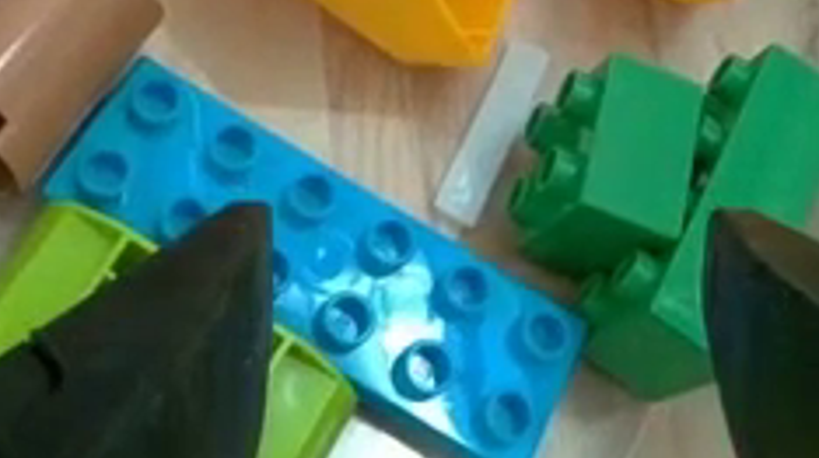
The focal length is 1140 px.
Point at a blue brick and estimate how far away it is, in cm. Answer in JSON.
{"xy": [449, 344], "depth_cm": 20.1}
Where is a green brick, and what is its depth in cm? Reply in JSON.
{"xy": [600, 197], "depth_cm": 19.8}
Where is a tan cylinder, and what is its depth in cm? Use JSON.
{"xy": [15, 54], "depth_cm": 18.3}
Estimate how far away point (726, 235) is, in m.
0.101
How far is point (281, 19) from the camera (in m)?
0.235
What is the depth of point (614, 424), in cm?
21.7
